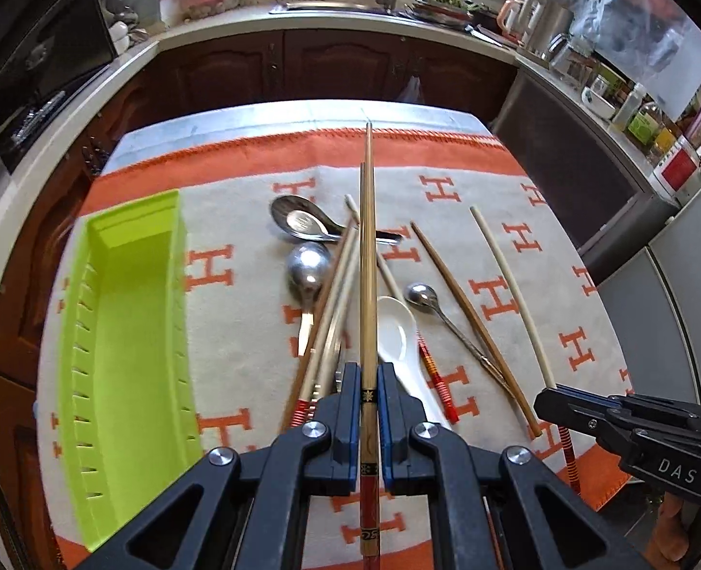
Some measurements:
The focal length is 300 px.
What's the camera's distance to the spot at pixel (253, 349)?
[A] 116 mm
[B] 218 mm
B
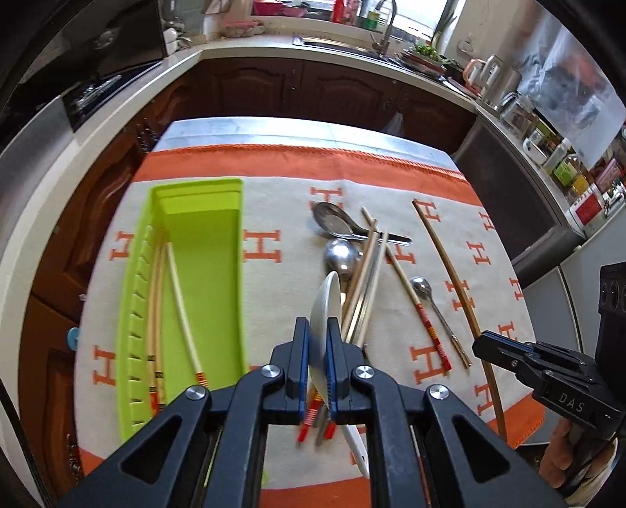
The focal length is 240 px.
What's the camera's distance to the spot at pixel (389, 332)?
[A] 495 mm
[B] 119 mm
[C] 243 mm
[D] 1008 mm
C
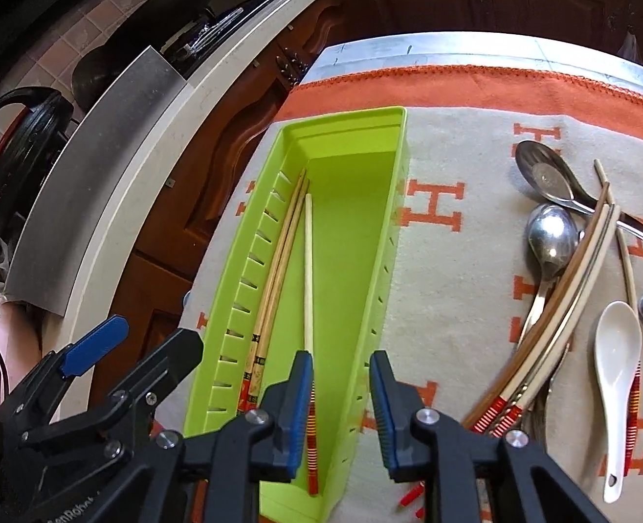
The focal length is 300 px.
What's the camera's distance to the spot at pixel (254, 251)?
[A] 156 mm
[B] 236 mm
B
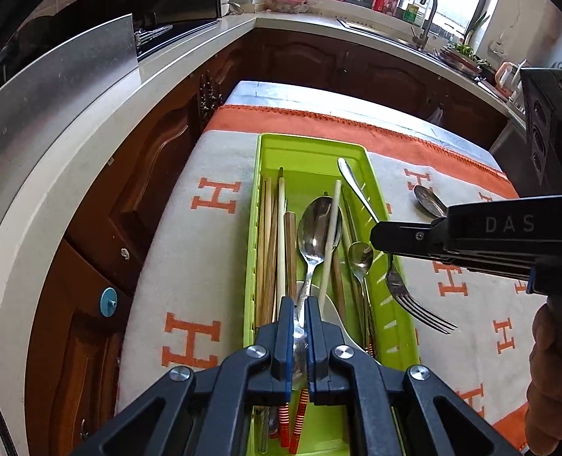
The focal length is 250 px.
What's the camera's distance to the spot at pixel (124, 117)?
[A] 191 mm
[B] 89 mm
A
